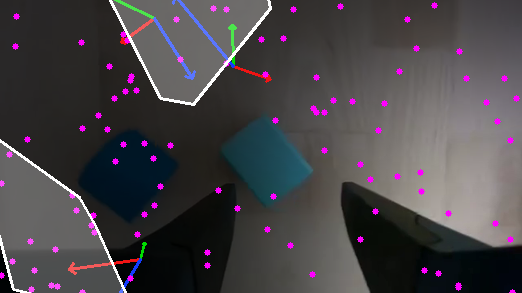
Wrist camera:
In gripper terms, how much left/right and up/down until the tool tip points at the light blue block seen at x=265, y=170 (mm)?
left: 10 mm / up: 2 mm

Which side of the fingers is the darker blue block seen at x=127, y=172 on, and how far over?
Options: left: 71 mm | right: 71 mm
left: 71 mm

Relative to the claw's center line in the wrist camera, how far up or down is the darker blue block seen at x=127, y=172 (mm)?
up: 4 mm

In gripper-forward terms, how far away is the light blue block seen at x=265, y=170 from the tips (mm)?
18 mm

